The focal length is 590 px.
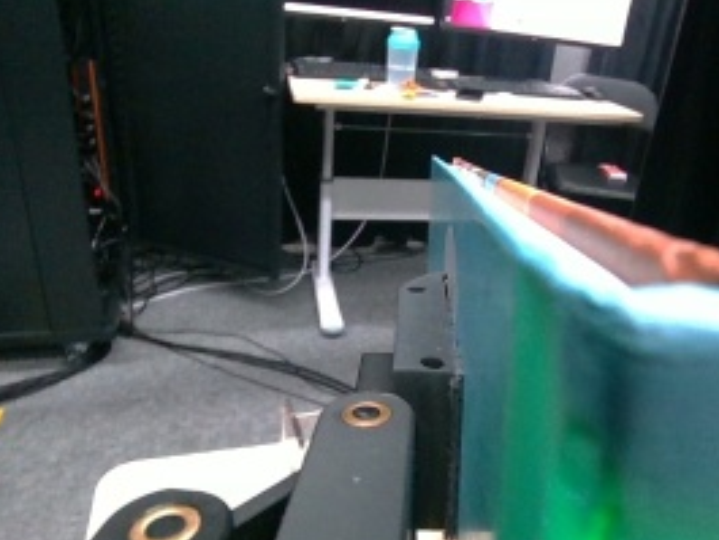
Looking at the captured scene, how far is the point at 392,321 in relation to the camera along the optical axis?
6.641 ft

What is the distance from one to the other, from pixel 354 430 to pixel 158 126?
6.575ft

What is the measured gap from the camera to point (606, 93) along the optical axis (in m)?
2.10

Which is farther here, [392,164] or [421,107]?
[392,164]

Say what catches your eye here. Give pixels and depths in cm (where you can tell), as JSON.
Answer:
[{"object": "desk", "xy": [462, 107], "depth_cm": 165.3}, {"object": "book", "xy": [611, 416]}]

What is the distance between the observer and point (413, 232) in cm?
257.8

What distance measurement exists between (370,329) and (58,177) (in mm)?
983

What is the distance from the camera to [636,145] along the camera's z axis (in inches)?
95.14

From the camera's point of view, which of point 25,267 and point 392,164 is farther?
point 392,164

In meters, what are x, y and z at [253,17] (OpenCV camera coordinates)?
(-0.283, -0.693, 1.687)

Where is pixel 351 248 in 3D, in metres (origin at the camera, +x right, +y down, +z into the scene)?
(-0.025, -0.089, 2.495)

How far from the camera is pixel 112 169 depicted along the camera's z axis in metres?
2.02

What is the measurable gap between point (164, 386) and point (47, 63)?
0.81 metres

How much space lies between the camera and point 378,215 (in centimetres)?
221.3

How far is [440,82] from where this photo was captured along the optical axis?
1864 mm

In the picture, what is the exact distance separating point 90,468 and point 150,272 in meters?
1.01

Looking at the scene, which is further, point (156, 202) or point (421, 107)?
point (156, 202)

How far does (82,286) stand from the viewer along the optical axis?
159.3 cm
